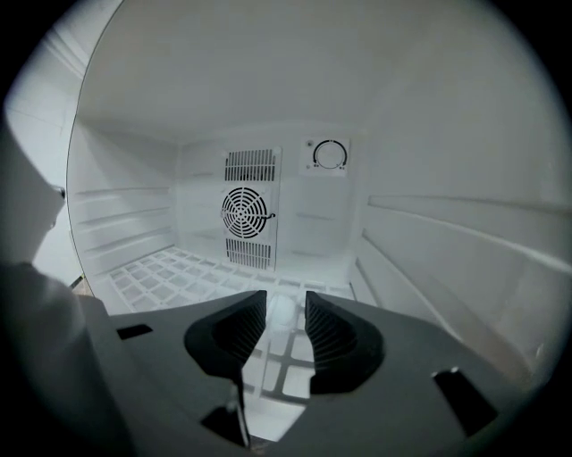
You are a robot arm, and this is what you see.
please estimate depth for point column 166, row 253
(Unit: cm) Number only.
21.4
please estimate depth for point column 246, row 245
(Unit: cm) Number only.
22.7
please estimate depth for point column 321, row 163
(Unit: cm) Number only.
17.2
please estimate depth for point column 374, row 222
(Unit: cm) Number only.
12.9
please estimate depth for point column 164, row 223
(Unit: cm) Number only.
22.3
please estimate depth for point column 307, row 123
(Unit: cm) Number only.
15.7
